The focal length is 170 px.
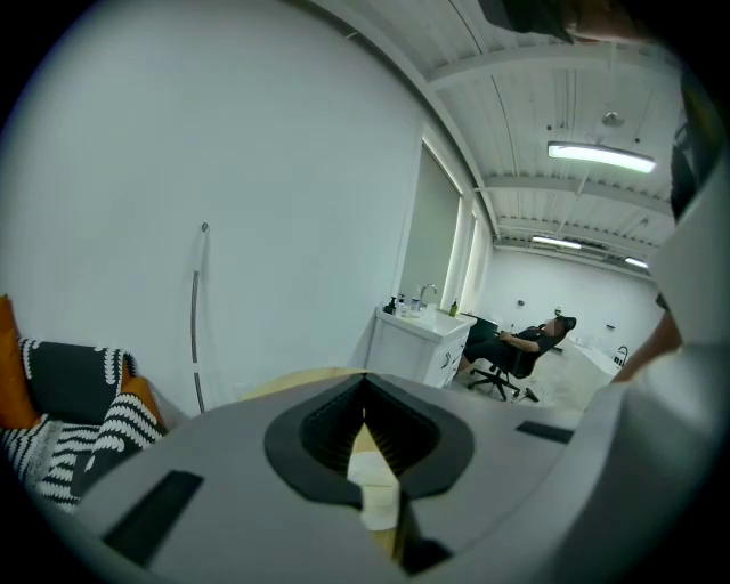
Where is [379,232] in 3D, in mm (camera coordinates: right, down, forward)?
(87, -364, 1029)

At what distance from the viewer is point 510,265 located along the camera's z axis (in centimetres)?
305.0

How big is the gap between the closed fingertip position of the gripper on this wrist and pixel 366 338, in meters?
1.071

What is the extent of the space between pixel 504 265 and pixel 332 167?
156.59 inches

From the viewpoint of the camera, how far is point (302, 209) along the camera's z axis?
2.351ft

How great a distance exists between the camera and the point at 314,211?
2.473 ft

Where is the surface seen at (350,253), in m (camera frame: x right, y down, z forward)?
(-0.079, -0.204, 0.927)

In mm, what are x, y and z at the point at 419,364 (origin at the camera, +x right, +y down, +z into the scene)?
(304, 415, 902)

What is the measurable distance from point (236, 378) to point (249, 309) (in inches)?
13.42

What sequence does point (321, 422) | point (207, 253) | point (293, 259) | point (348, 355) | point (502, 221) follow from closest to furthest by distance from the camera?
point (321, 422) → point (207, 253) → point (293, 259) → point (348, 355) → point (502, 221)

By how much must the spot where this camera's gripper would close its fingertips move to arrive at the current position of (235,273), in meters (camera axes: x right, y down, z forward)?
(-0.520, -0.124, 0.476)

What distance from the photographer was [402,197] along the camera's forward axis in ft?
3.608

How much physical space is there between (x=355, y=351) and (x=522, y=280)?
12.852 ft

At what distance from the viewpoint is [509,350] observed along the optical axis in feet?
4.217

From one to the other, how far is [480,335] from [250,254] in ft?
7.255

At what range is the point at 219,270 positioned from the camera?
0.543m

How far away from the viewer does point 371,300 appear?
3.614 feet

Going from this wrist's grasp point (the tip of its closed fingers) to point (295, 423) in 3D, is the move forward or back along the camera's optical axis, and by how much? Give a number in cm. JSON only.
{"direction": "back", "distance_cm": 5.7}

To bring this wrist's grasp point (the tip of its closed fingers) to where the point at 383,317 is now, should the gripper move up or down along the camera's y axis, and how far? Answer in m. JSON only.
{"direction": "down", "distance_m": 0.108}

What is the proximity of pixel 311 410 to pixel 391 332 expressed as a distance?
3.192ft

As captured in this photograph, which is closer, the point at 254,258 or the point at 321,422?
the point at 321,422

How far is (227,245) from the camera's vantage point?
54.8 cm

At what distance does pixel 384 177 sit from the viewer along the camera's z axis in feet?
3.187

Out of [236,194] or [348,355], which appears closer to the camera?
[236,194]

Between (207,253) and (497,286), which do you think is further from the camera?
(497,286)

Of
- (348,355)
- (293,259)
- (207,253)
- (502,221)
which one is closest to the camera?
(207,253)

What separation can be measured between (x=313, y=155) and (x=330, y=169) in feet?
0.355
